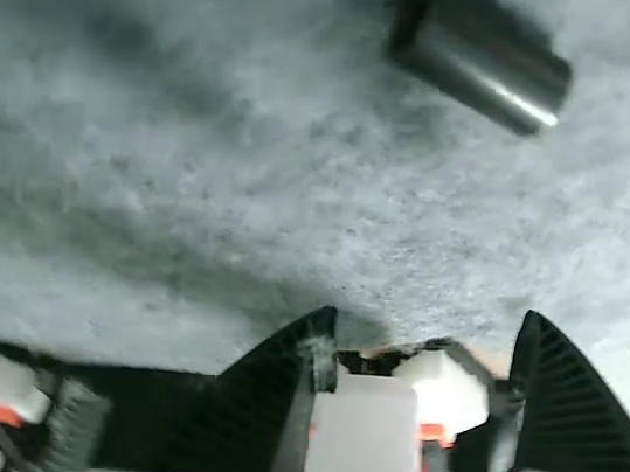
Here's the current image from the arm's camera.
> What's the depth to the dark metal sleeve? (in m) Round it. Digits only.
0.10
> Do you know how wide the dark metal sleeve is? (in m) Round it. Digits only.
0.02
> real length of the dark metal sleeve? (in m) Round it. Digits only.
0.04
